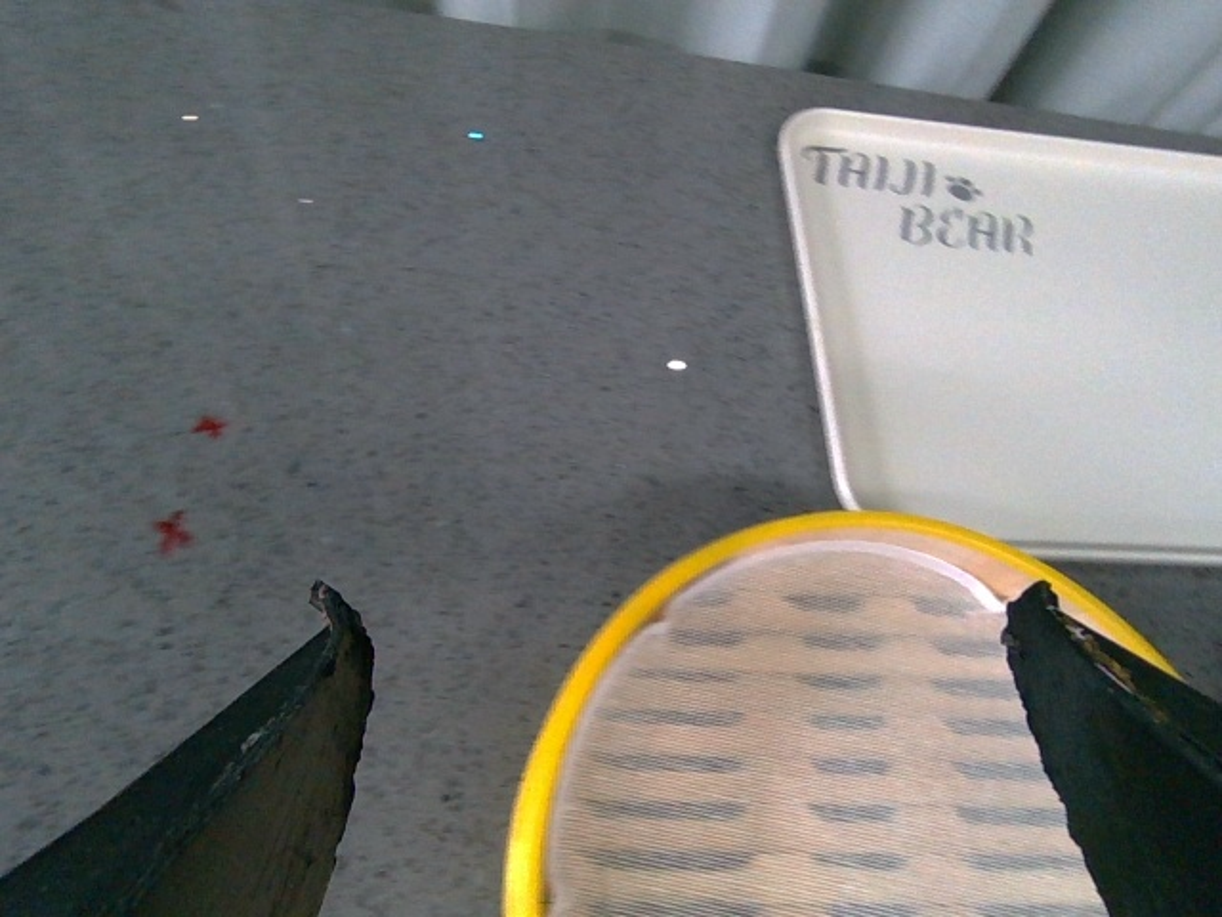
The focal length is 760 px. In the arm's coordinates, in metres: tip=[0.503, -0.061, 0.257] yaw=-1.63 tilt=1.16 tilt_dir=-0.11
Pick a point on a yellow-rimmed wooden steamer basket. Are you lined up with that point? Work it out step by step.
Yellow-rimmed wooden steamer basket: at (787, 734)
Spot straight below the gripper: (572, 828)
Error right in the picture ≈ 0.070 m
Error up in the picture ≈ 0.033 m
Picture right, in the arm's axes = (cos(yaw), sin(yaw)) = (cos(-1.63), sin(-1.63)) = (-0.059, -0.998)
Picture up, in the arm's axes = (-sin(yaw), cos(yaw)) = (0.998, -0.059)
Move = error right * picture right + error up * picture up = 0.070 * (-0.059, -0.998) + 0.033 * (0.998, -0.059) = (0.029, -0.072) m
Goal = tip + move = (0.503, -0.061) + (0.029, -0.072) = (0.532, -0.133) m
Distance to move = sqrt(0.029^2 + (-0.072)^2) = 0.078 m
Lined up (within 0.02 m)? 0.078 >= 0.02, so no
